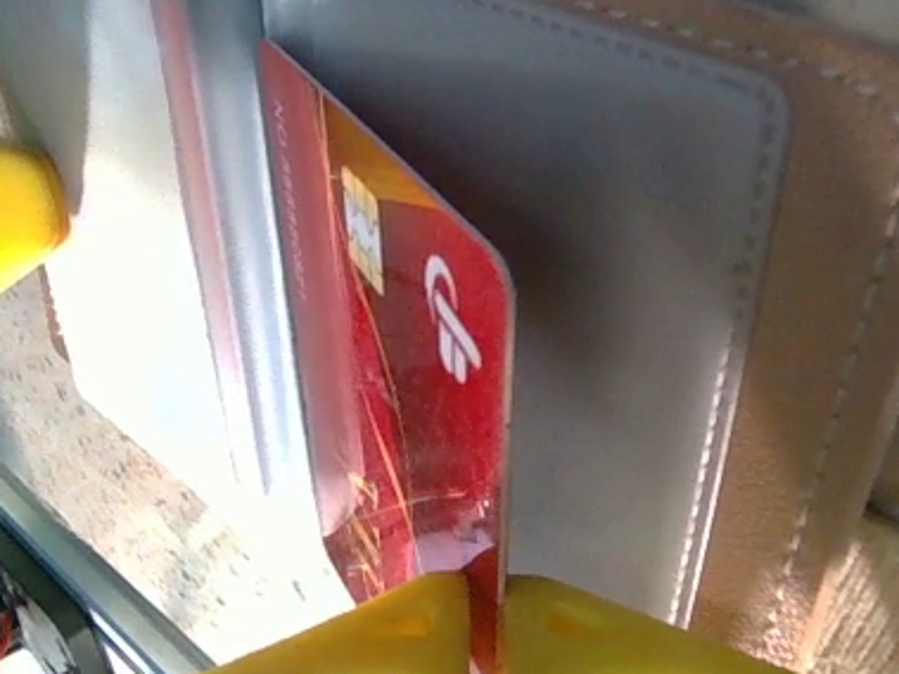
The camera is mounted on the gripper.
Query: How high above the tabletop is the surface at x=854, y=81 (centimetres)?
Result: 0.0 centimeters.
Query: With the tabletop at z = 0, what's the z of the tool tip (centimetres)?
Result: 2.0 centimeters.
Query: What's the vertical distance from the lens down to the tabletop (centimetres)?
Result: 6.5 centimeters.
